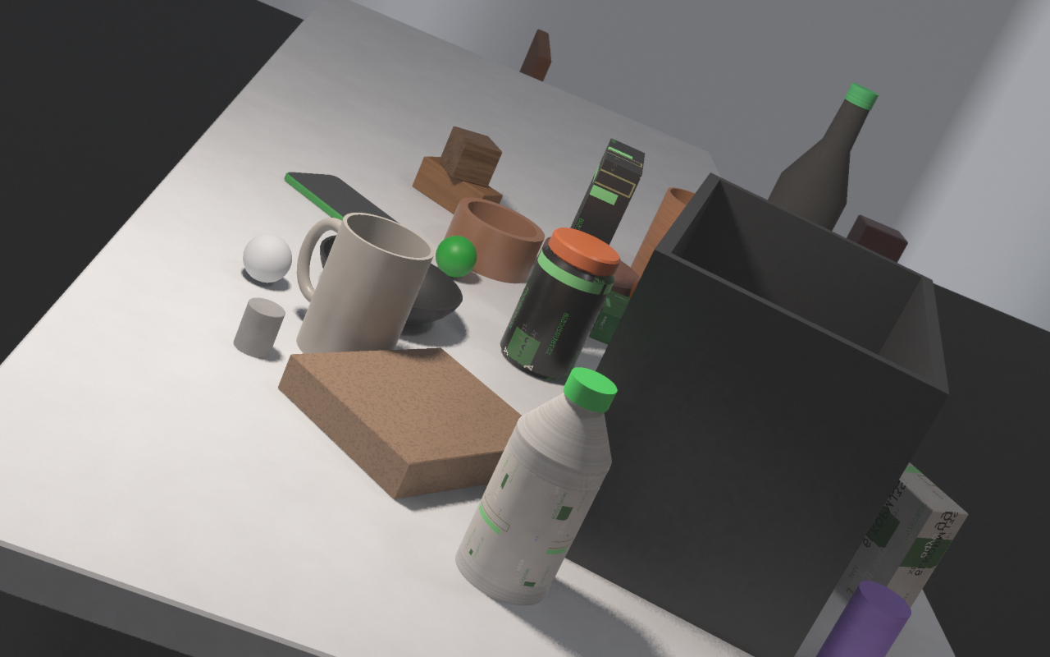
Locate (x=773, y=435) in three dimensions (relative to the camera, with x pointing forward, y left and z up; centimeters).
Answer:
(87.2, -15.7, -6.8)

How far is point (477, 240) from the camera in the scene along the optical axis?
1356 millimetres

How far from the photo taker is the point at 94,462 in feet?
2.64

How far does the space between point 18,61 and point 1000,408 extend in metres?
3.25

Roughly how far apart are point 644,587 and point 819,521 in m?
0.13

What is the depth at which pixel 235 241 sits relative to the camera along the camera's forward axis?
1.19 meters

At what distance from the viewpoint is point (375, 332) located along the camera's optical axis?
1.03 meters

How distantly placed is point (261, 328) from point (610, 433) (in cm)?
27.5

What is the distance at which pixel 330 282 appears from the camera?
3.363 feet

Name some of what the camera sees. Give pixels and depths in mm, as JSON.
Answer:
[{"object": "ball", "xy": [456, 256], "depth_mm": 1303}]

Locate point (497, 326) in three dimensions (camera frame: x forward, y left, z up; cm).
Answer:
(126.0, 2.5, 0.2)

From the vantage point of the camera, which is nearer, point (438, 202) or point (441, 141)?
point (438, 202)

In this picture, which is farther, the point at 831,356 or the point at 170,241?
the point at 170,241

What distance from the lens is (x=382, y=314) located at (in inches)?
40.37

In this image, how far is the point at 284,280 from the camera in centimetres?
115.5

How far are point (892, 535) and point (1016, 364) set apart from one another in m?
4.53

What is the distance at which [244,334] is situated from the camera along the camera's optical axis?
1.00m
